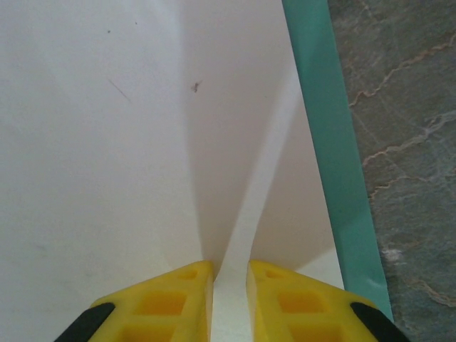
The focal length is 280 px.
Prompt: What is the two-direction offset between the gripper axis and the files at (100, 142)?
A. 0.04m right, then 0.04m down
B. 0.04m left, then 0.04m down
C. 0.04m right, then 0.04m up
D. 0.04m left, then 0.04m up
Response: D

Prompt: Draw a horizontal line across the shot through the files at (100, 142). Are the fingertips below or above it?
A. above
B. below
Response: B

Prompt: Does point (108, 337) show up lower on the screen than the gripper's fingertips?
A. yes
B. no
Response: A

